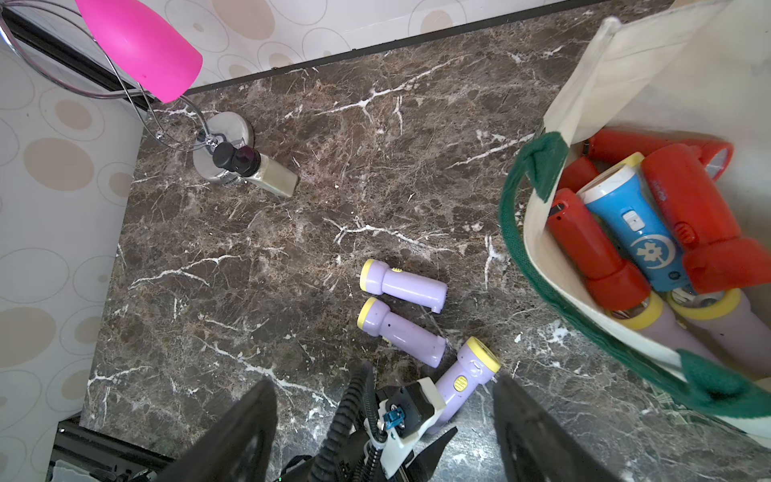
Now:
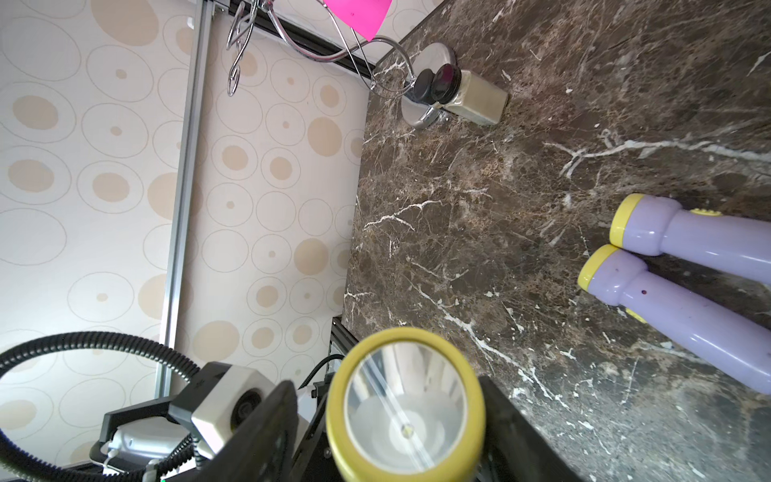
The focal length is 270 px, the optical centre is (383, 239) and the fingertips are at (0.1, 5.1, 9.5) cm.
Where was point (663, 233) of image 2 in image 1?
[382, 282]
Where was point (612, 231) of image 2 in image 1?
[361, 280]
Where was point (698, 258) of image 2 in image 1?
[396, 294]
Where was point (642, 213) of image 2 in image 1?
[373, 270]
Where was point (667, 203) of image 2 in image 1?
[382, 265]
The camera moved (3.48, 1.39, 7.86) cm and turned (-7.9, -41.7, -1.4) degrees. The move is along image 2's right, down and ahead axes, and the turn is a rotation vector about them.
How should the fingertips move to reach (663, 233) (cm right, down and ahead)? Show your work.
In image 1: (382, 282)
Lens distortion: small
Corrected for the turn = (382, 282) rotated by (7.9, 41.7, 1.4) degrees = (619, 253)
Shift in x = 619 - 663 = -44 px
Pixels from centre = 619 - 383 = 236 px
Depth = (focal length * move right - pixels from centre * move ahead) / shift = (270 * 3.48 - 236 * 7.86) / (-44) = (939.6 - 1854.96) / (-44) = -915.36 / (-44) = 20.8 cm
Right of the camera = (x - centre x) * depth / focal length = (663 - 383) * 20.8 / 270 = 21.6 cm
Down from the camera = (y - centre y) * depth / focal length = (233 - 239) * 20.8 / 270 = -0.5 cm
From the fingertips = (right, down, depth) - fingertips = (21.6, -0.5, 20.8) - (0.1, 5.1, 9.5) = (21.5, -5.6, 11.3) cm
Between the fingers? no
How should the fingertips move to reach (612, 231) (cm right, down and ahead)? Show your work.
In image 1: (361, 280)
Lens distortion: small
Corrected for the turn = (361, 280) rotated by (7.9, 41.7, 1.4) degrees = (585, 248)
Shift in x = 585 - 612 = -27 px
Pixels from centre = 585 - 383 = 202 px
Depth = (focal length * move right - pixels from centre * move ahead) / shift = (270 * 3.48 - 202 * 7.86) / (-27) = (939.6 - 1587.72) / (-27) = -648.12 / (-27) = 24.0 cm
Right of the camera = (x - centre x) * depth / focal length = (612 - 383) * 24.0 / 270 = 20.4 cm
Down from the camera = (y - centre y) * depth / focal length = (231 - 239) * 24.0 / 270 = -0.7 cm
From the fingertips = (right, down, depth) - fingertips = (20.4, -0.7, 24.0) - (0.1, 5.1, 9.5) = (20.3, -5.8, 14.5) cm
Between the fingers? no
